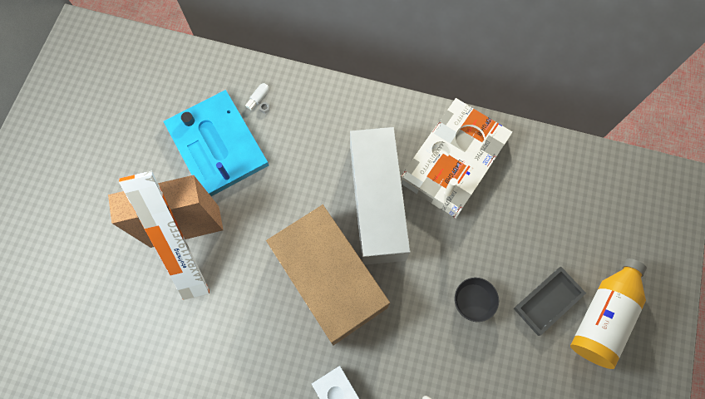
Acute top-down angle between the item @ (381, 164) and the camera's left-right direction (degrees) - 84 degrees
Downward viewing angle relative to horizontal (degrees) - 73 degrees
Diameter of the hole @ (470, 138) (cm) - 4.8 cm
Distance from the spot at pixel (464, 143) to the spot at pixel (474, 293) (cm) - 24.0 cm
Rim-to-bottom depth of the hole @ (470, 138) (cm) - 0.7 cm
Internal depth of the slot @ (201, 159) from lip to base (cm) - 0.3 cm
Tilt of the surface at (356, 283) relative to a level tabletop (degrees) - 0 degrees
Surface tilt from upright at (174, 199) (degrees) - 90 degrees
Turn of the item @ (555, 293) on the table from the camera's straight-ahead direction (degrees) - 50 degrees
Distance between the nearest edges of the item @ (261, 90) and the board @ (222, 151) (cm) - 1.6 cm
